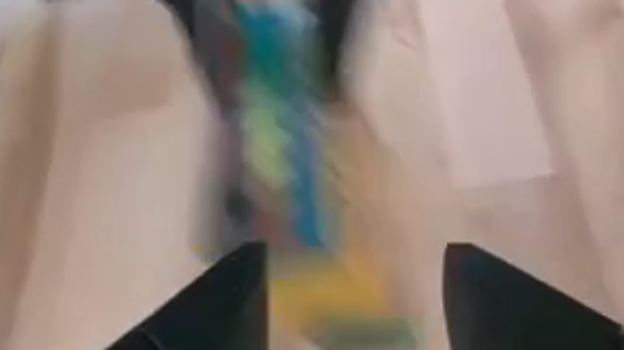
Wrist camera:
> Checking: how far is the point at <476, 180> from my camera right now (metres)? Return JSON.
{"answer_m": 0.297}
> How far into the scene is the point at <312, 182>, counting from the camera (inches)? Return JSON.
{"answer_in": 6.0}
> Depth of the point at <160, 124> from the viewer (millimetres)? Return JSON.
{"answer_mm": 364}
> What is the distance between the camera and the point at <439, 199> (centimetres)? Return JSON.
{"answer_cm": 29.7}
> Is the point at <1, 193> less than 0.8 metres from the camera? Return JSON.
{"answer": true}
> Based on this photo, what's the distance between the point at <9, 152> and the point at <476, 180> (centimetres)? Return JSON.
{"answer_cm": 25.1}
